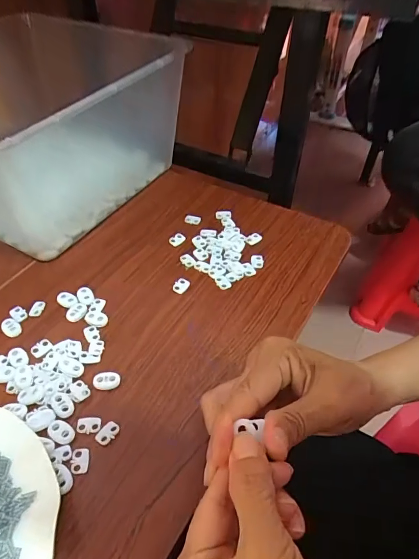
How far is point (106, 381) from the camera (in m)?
0.327
